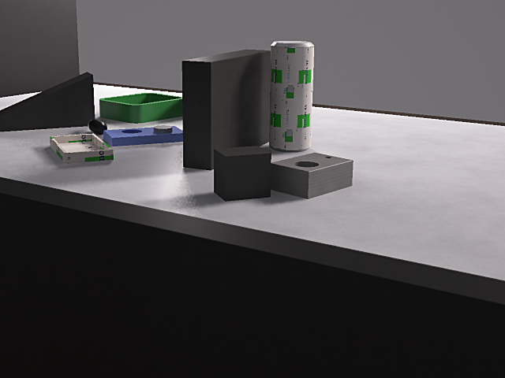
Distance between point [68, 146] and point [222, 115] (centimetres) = 22
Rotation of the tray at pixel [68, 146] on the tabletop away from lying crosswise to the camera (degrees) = 66
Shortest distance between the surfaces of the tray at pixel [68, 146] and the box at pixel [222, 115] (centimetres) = 9
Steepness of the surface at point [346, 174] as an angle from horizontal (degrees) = 90
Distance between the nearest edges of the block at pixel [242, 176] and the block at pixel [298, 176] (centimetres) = 1
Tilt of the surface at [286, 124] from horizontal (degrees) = 90
